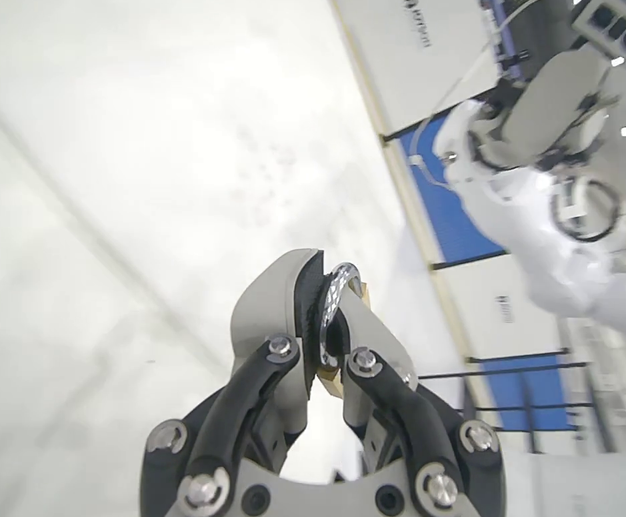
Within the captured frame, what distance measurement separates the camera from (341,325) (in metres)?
0.10

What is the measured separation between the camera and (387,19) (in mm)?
2765

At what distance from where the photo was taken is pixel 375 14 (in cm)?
278.3

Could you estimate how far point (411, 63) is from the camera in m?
2.87

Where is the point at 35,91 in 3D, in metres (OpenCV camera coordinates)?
(-0.132, -0.080, 0.154)

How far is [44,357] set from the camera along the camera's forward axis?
134mm

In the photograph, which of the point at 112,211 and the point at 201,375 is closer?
the point at 112,211

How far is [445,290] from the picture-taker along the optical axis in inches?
157.77

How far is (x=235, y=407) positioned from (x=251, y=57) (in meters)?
0.34

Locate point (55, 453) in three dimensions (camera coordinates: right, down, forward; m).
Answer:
(-0.110, 0.082, 0.128)

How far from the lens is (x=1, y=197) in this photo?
0.441 feet

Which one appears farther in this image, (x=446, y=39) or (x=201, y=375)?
(x=446, y=39)

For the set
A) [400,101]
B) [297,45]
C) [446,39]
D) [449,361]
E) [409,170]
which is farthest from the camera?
[449,361]

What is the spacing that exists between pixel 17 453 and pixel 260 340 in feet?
0.38

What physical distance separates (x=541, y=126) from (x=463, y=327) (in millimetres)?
4581

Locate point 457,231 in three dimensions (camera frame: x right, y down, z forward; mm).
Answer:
(1634, -305, 3543)

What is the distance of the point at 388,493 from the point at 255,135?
0.29m

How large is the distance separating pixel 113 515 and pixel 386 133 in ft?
11.66

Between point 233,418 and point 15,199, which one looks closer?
point 233,418

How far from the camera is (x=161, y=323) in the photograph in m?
0.18

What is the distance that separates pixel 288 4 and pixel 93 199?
0.40m

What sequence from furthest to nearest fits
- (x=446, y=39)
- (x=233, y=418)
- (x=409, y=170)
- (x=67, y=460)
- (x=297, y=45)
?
1. (x=409, y=170)
2. (x=446, y=39)
3. (x=297, y=45)
4. (x=67, y=460)
5. (x=233, y=418)

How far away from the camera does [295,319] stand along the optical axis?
0.10 meters
